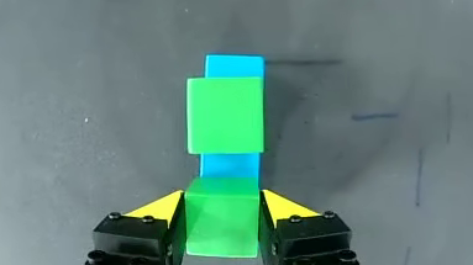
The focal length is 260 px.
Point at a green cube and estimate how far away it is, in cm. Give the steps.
Pixel: (225, 105)
Edge pixels: (225, 78), (225, 153)
Size in the image = 153 - 78 = 75 px
True size ≈ 2.9 cm
Depth = focal length · true size / size in the image = 260 · 2.9 / 75 = 10.1 cm
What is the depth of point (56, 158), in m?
0.16
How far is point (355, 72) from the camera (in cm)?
15.8
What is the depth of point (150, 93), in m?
0.16
